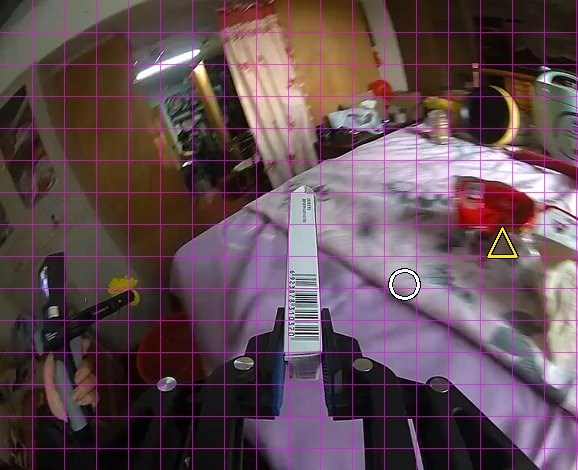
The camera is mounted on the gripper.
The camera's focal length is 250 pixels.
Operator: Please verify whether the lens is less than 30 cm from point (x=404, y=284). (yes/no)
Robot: Yes.
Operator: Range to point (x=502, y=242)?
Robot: 20.7 cm.
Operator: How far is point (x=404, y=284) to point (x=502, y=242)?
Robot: 13.8 cm.
